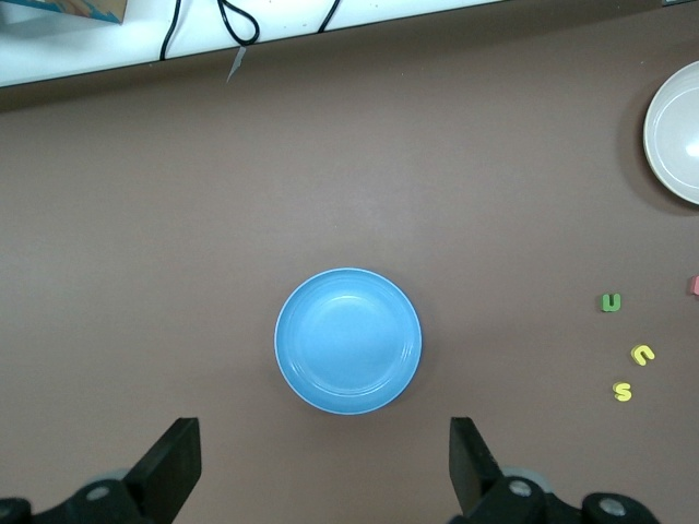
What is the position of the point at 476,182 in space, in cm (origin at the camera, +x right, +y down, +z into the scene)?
(17.1, -11.7, 58.5)

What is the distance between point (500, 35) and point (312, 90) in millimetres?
272

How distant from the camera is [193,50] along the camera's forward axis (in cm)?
58.9

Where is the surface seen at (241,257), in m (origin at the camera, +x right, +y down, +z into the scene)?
(-0.156, -0.014, 0.597)

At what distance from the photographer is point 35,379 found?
0.61 m

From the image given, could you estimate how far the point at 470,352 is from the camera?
58.5 cm

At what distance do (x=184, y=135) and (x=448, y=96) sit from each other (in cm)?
37.7

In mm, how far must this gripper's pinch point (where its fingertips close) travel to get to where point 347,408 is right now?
427

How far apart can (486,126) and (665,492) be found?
1.836 ft

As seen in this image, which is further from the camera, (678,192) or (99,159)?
(99,159)

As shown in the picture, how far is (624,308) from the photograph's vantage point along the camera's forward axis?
0.58m

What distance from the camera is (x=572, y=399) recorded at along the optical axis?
580 mm

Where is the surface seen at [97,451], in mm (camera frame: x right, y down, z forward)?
(-367, 265, 603)

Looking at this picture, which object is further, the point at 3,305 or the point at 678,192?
the point at 3,305

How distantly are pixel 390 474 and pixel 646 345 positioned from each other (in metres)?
0.40

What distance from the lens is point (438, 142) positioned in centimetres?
58.7

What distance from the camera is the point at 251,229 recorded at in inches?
23.48

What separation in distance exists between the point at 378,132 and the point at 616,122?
1.078ft

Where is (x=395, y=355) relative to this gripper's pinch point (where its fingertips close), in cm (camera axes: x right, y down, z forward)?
(6.9, 5.9, 41.5)

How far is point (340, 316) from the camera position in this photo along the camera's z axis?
0.58m

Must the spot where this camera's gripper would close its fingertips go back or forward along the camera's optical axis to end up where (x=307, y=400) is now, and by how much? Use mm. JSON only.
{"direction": "forward", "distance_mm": 404}

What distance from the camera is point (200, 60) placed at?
599 millimetres

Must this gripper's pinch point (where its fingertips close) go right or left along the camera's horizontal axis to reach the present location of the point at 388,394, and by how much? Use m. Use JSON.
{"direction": "right", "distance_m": 0.058}

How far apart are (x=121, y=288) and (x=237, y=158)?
0.818ft
